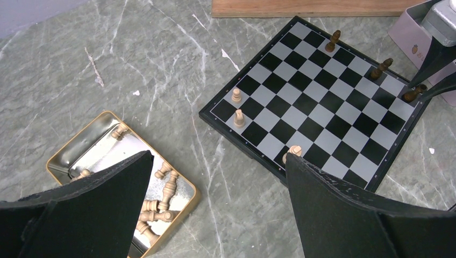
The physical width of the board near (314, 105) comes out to 0.279 meters.
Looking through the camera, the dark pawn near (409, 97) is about 0.385 meters away.
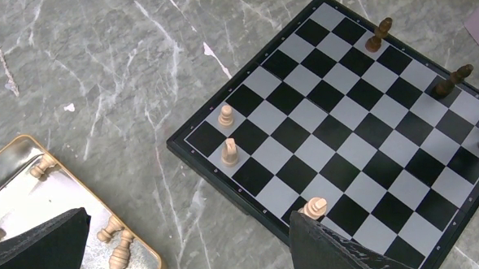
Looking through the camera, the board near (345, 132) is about 0.373 meters away.
